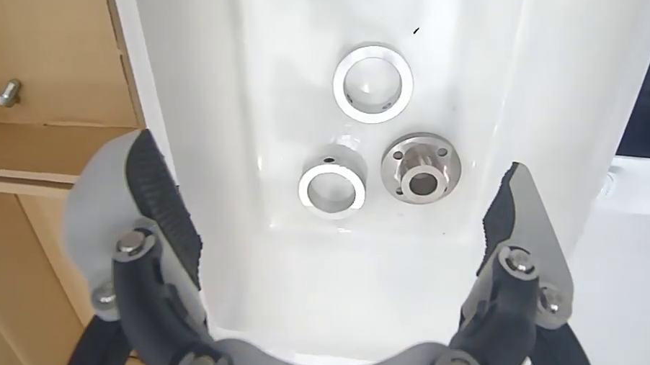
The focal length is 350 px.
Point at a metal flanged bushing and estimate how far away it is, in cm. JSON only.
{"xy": [419, 167], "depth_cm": 22.5}
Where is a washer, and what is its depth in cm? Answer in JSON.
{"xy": [388, 106], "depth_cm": 22.3}
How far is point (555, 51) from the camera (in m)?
0.207
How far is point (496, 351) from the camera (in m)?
0.065
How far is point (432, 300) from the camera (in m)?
0.312
